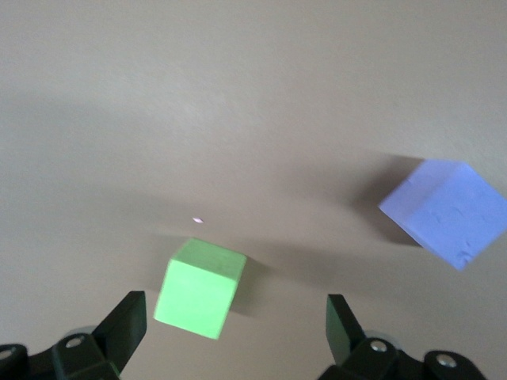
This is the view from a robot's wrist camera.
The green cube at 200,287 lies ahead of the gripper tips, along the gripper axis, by nine centimetres.
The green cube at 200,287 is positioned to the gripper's left.
